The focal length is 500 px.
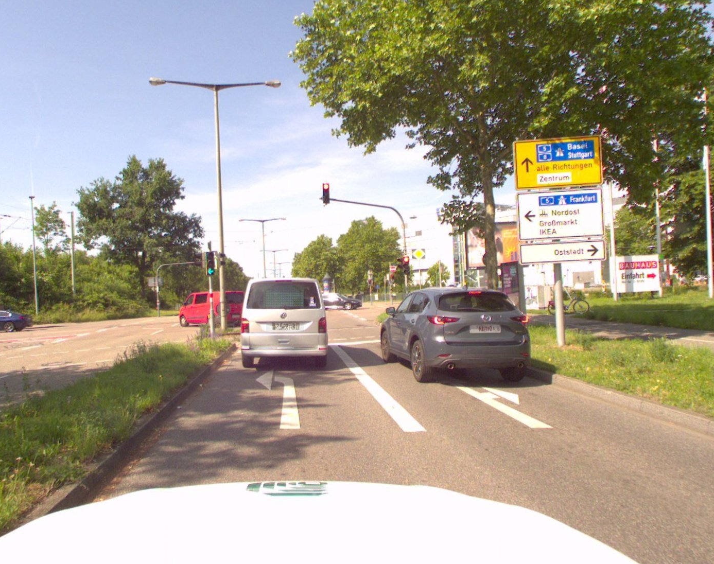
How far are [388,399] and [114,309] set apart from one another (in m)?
43.2

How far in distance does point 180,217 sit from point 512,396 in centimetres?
6481

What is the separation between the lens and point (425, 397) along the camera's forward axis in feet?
25.6

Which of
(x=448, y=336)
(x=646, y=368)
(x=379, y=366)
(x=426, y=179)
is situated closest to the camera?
(x=448, y=336)

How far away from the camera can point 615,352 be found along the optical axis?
433 inches

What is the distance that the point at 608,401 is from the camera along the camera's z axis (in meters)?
7.54

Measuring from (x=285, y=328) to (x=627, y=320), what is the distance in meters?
14.9

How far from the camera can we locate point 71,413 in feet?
16.0

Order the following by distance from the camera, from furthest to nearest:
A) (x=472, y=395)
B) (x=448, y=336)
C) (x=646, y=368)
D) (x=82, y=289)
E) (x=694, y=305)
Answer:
1. (x=82, y=289)
2. (x=694, y=305)
3. (x=646, y=368)
4. (x=448, y=336)
5. (x=472, y=395)

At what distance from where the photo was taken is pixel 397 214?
2251 centimetres

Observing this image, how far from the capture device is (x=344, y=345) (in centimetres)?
1532

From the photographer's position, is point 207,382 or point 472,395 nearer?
point 472,395

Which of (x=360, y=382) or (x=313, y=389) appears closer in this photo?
(x=313, y=389)

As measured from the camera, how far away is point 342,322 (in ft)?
88.9

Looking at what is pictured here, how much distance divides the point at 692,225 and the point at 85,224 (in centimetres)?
7005

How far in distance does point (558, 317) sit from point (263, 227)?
38360 mm

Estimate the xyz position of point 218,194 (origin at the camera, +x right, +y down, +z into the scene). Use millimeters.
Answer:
(-5711, -3525, 19719)

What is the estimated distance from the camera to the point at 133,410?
5.23 m

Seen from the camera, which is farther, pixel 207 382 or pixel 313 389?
pixel 207 382

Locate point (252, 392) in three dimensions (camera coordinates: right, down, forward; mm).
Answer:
(-1687, 1728, 7679)

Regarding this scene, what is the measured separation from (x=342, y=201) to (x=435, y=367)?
1311 centimetres

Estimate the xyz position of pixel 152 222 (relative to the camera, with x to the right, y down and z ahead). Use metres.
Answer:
(-26.78, -7.73, 61.64)

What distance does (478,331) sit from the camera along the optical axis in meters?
8.29
